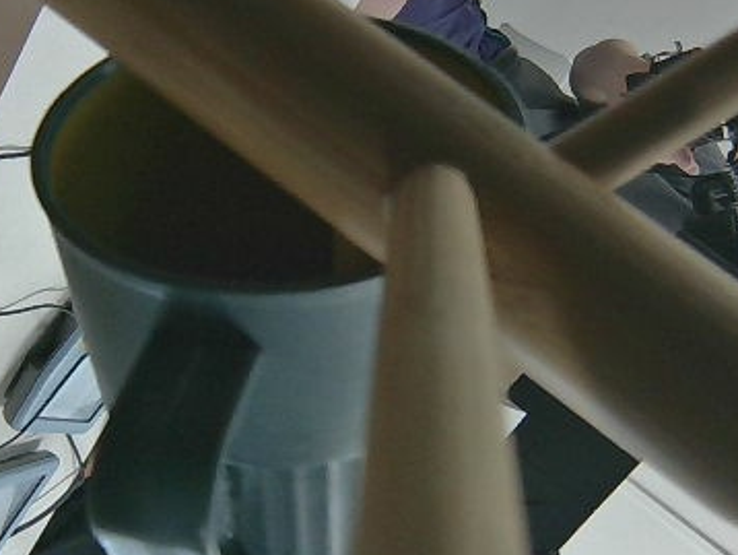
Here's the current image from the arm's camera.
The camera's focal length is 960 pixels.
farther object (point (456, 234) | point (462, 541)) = Point (456, 234)
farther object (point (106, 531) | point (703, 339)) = Point (106, 531)
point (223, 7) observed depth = 4.7 inches
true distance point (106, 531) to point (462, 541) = 3.2 inches
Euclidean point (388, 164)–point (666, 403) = 1.6 inches
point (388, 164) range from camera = 4.4 inches
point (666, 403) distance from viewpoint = 4.2 inches
